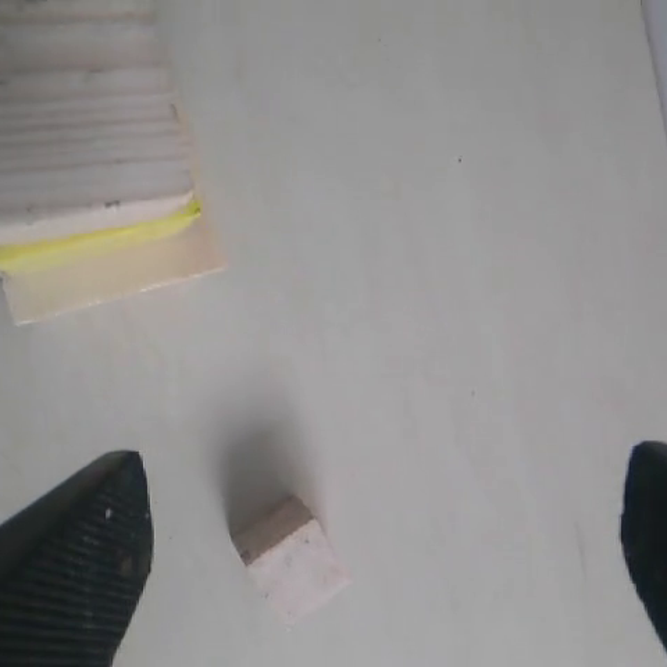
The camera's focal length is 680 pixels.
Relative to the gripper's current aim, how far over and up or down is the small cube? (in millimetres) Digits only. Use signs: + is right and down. [-40, 160]
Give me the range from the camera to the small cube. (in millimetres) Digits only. 331
